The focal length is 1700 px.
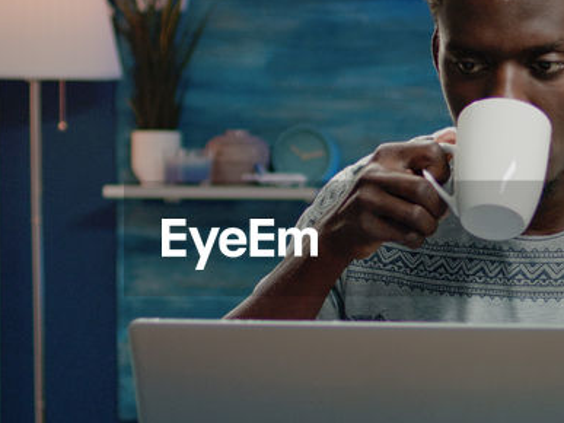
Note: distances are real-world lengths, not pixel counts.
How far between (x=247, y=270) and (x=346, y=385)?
10.2 feet

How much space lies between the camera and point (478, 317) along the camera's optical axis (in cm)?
167

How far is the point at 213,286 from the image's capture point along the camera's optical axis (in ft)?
13.6

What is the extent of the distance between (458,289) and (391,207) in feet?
0.87

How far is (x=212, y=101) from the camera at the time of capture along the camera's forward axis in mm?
4086

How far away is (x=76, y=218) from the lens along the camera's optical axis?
4.20 metres

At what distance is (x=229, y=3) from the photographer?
4067 millimetres

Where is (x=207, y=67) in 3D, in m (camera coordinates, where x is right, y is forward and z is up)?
(-0.18, 4.09, 0.34)

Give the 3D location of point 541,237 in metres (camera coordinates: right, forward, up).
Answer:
(0.26, 1.67, -0.03)

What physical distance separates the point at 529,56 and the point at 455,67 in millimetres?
72

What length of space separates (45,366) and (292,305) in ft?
8.70

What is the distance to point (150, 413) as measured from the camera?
3.75 feet

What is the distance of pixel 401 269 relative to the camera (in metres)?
1.75

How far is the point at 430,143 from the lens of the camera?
1.51m

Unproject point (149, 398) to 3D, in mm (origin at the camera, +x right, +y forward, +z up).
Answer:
(-88, 1143, -125)

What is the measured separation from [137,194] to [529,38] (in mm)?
2426

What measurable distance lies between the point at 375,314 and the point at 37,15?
2.14 m

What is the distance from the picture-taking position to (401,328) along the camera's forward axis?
1.06 metres

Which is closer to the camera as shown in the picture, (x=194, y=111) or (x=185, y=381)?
(x=185, y=381)
